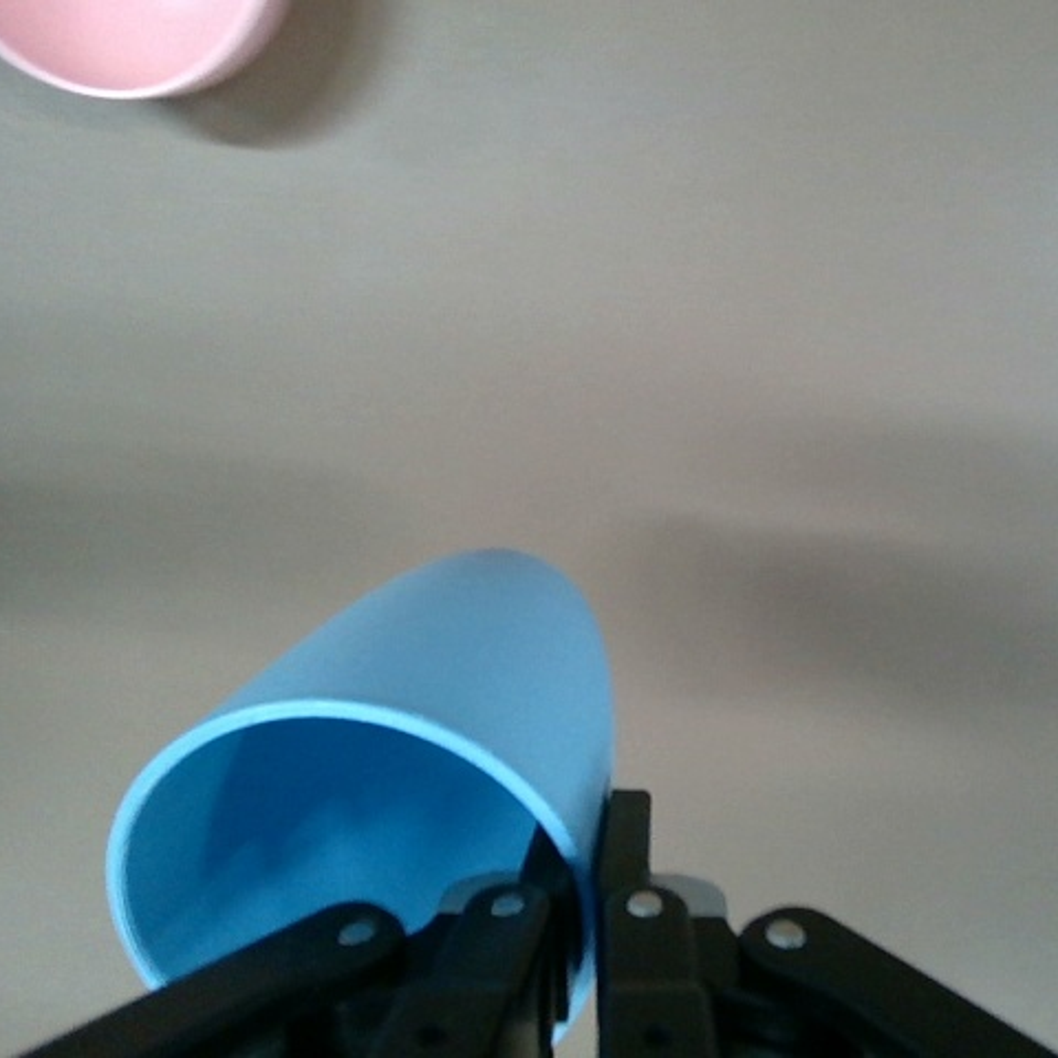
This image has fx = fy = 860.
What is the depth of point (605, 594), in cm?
43.0
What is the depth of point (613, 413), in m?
0.402
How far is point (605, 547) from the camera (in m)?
0.422
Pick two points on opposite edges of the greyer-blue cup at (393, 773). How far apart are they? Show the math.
True size ≈ 7.1 cm
Endpoints: (159, 755), (607, 790)
Size in pixels = √((607 − 159)² + (790 − 755)²) = 449 px
